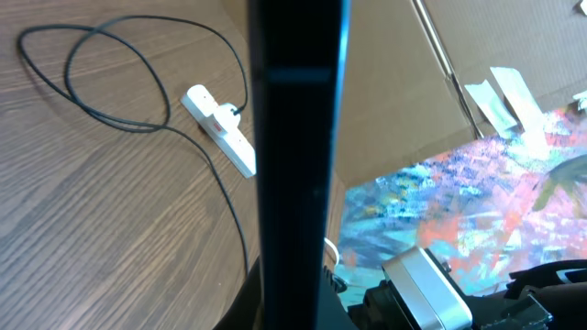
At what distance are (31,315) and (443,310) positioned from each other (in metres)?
0.351

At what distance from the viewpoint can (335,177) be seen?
1.016m

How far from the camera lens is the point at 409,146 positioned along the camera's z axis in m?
0.930

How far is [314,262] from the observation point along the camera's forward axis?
5.7cm

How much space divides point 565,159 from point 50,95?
1.220 meters

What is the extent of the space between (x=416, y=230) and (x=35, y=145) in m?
1.124

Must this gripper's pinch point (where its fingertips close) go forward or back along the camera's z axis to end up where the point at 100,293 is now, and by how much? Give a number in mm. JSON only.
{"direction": "forward", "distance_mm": 231}

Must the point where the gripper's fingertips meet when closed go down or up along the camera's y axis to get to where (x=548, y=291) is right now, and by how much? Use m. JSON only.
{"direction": "down", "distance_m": 0.040}

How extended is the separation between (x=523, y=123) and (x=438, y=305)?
3.002 ft

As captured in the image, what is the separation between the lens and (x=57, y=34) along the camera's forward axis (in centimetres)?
40.5

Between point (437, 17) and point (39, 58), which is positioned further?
point (437, 17)

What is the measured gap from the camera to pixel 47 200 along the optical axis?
321mm

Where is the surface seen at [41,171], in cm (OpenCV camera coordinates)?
(-28.0, 0.7, 32.6)

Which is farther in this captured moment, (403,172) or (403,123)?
(403,172)

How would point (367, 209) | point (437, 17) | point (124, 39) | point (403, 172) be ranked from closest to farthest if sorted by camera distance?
point (124, 39) → point (437, 17) → point (403, 172) → point (367, 209)

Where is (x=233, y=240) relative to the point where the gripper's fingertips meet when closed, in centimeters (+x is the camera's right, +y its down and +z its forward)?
(-10.6, 9.8, 42.5)

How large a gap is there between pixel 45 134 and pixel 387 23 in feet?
2.507

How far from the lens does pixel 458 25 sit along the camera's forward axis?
2.444 ft

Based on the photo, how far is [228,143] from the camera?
1.895ft

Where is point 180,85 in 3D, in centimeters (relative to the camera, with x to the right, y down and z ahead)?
(-21.8, -15.2, 56.6)

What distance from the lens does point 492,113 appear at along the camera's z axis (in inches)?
32.68

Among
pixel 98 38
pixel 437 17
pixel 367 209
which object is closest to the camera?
pixel 98 38

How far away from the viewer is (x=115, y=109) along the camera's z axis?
0.432m

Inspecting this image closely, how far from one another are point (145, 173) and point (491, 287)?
1341mm

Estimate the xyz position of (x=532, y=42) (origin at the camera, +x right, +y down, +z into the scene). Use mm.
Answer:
(587, -303, 729)

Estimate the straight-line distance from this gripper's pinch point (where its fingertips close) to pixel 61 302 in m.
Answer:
0.326
